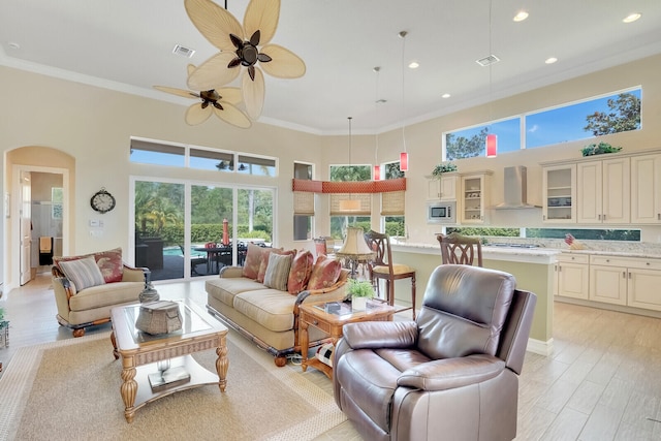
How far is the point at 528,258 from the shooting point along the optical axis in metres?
3.36

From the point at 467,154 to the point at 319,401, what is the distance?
19.9 ft

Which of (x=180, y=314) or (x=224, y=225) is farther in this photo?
(x=224, y=225)

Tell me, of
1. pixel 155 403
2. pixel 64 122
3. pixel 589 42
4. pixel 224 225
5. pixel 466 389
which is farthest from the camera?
pixel 224 225

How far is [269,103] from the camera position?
6.83m

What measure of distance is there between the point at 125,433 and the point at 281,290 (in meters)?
2.00

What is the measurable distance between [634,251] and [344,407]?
535 centimetres

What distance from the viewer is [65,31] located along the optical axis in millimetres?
4254

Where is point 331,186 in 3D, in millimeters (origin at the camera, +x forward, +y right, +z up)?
(8562, 14, 928)

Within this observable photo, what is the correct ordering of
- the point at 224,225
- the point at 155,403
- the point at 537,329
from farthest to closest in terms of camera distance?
1. the point at 224,225
2. the point at 537,329
3. the point at 155,403

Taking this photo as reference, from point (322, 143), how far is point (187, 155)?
11.9 feet

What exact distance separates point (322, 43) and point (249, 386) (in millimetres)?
4406

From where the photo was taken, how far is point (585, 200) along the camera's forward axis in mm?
5062

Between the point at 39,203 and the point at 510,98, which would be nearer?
the point at 510,98

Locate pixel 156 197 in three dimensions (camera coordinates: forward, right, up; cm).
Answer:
(640, -354, 46)

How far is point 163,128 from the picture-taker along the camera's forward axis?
634cm

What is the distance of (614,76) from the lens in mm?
4957

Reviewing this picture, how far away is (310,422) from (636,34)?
627 centimetres

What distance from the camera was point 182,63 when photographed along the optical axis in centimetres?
511

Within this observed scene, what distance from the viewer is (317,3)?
3.68 metres

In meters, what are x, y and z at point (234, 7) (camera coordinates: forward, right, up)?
(3.74, -1.14, 2.53)

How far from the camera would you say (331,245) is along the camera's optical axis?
696 centimetres

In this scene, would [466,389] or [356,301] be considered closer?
[466,389]
